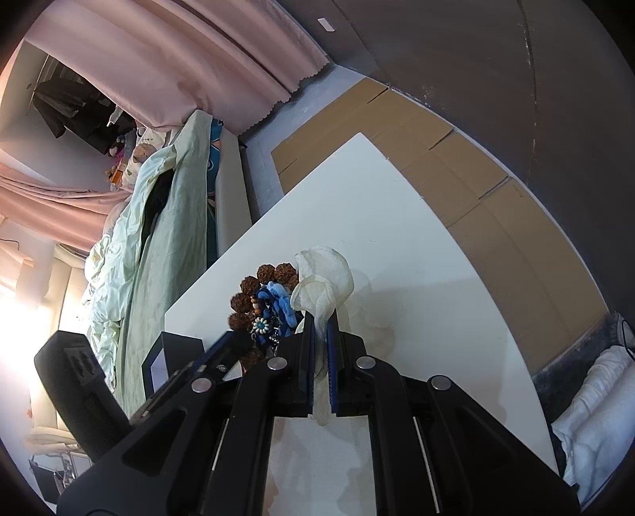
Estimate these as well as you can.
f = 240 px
Checking: how far is the spot at pixel column 230, row 207 from my camera right now? Round it.
=> 87 cm
Please determine whether the spot at pixel column 459, row 376 is closer to the camera than the spot at pixel column 246, row 99. Answer yes or no.
=> yes
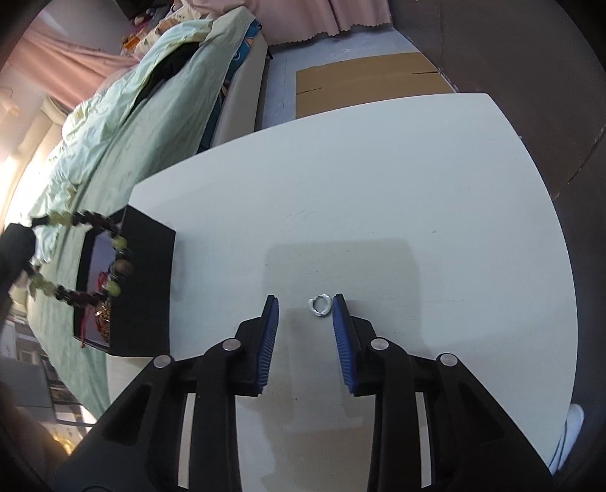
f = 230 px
Checking: how far is the spot at pixel column 316, row 197 from my camera right now? Round it.
=> 16 cm
Please determine whether the spot at pixel column 201, row 297 is closer to the camera than the spot at pixel column 244, row 75. Answer yes or no.
=> yes
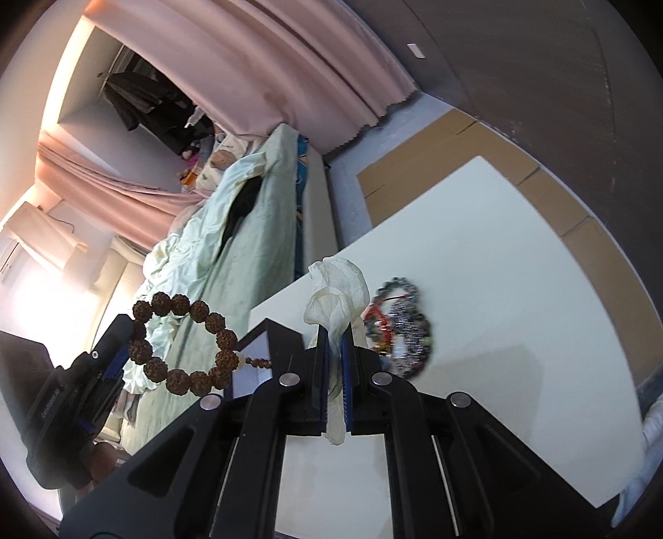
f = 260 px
Checking: how far is the spot at pixel column 497, row 348 from my camera right now? Round it.
=> 16 cm
Please determine whether the spot at pixel column 232, row 173 is closer to the camera than the spot at pixel column 353, row 240. Answer yes or no.
=> yes
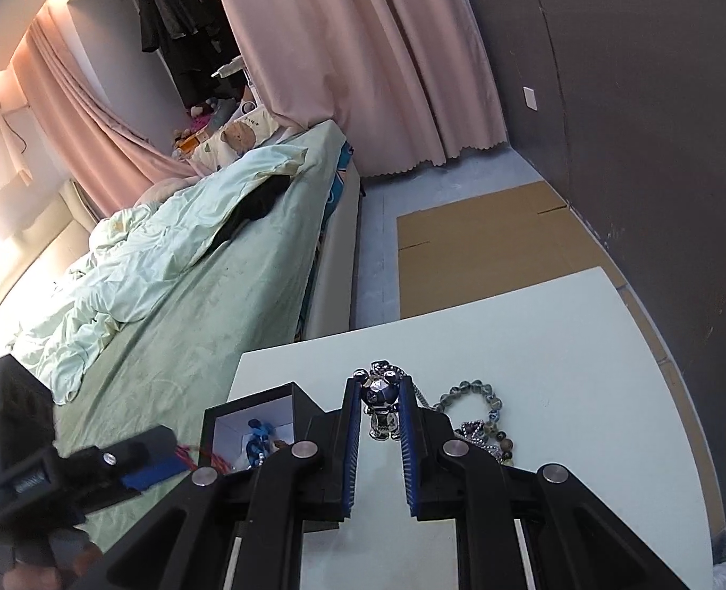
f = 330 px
Checking: how far is the spot at pixel column 437, row 57 from my camera right now? Round it.
=> 118 cm
Please determine whether the spot at pixel column 276, row 220 is closer to the camera than the spot at pixel column 475, row 258. Answer yes or no.
=> yes
